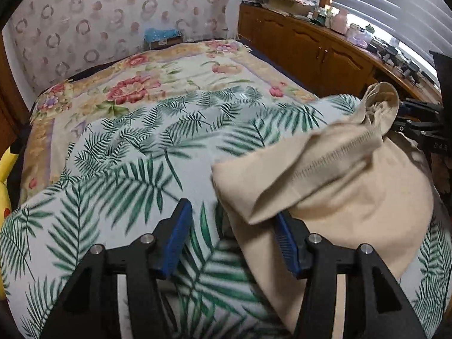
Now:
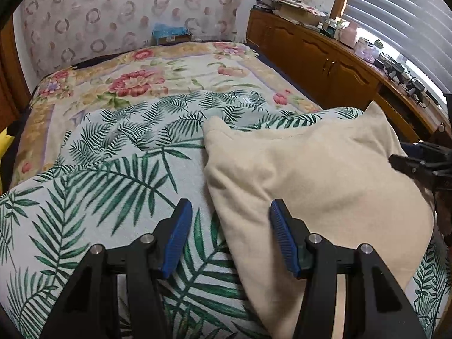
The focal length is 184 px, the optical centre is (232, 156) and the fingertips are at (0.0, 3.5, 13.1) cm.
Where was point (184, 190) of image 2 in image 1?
[189, 188]
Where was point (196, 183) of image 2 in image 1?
[200, 179]
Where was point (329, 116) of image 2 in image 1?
[325, 106]
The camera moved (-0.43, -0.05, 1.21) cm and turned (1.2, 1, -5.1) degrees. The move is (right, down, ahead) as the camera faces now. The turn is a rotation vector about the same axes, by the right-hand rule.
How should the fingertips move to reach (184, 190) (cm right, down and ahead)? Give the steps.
Match in image 1: (189, 188)
Lens distortion: small
Corrected for the turn = (189, 188) rotated by (-1.2, -1, 5.1) degrees = (183, 188)
Disparity in y = 188 - 190 = -2 px, too small to triangulate
Depth ≈ 13.8 cm
Right of the camera ≈ -3.7 cm
Down from the camera ≈ 2.7 cm
From the fingertips = (right, down, depth) - fingertips = (-3.7, 2.7, 13.8) - (0.0, 3.5, 13.1) = (-3.7, -0.8, 0.7) cm
Between the fingers? maybe
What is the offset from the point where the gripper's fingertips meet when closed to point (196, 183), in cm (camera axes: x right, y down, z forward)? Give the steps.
Match in image 1: (200, 179)
Lens distortion: small
Corrected for the turn = (200, 179) rotated by (-1.2, -1, 5.1) degrees = (194, 180)
Disparity in y = 180 - 183 = -3 px, too small to triangulate
Depth ≈ 14.4 cm
Right of the camera = (x - centre x) · depth / focal length = (196 - 232) · 14.4 / 184 = -2.8 cm
Down from the camera = (y - centre y) · depth / focal length = (183 - 156) · 14.4 / 184 = 2.1 cm
From the fingertips = (right, down, depth) - fingertips = (-2.8, 2.1, 14.4) - (0.0, 3.5, 13.1) = (-2.8, -1.4, 1.3) cm
Between the fingers? no
